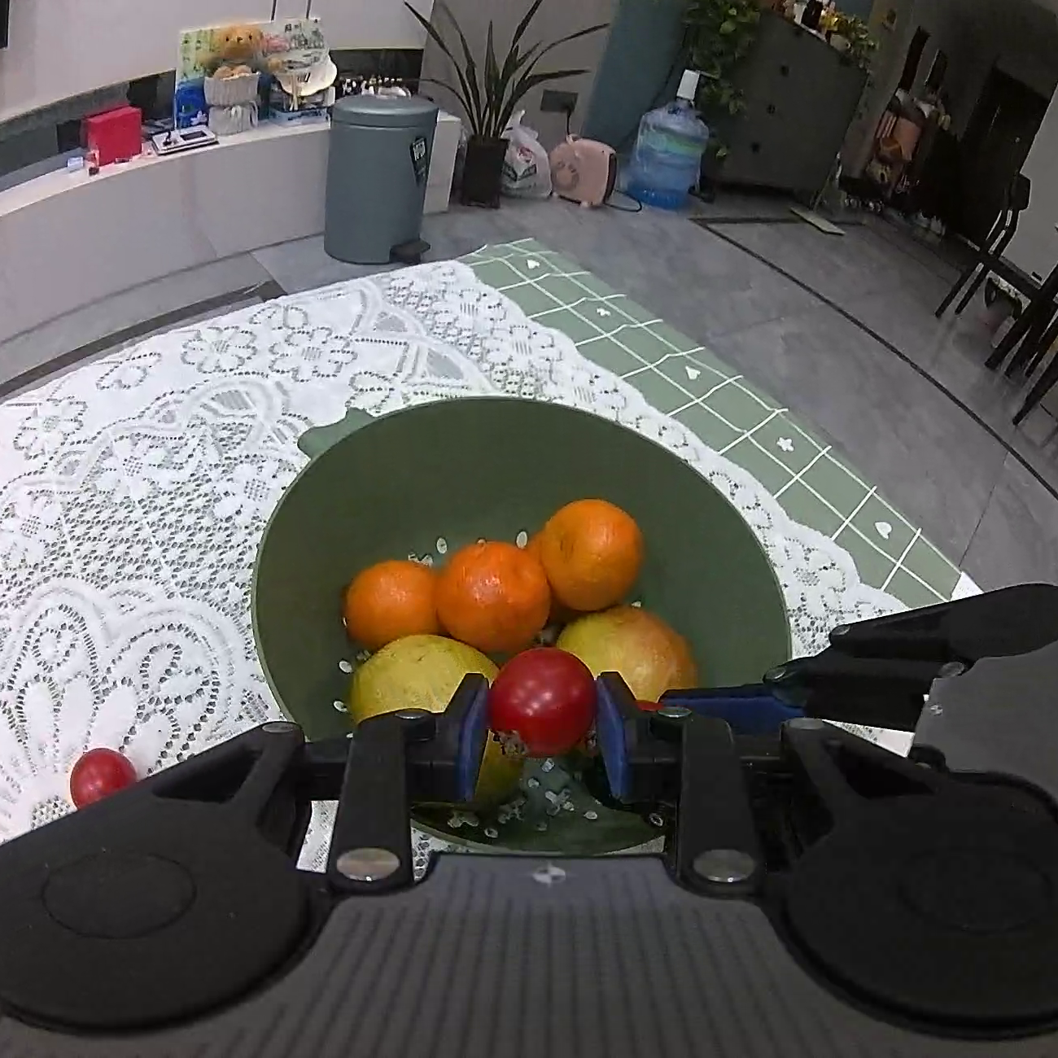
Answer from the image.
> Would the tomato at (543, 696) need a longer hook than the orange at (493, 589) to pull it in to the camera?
No
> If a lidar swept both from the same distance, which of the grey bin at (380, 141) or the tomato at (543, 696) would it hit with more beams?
The grey bin
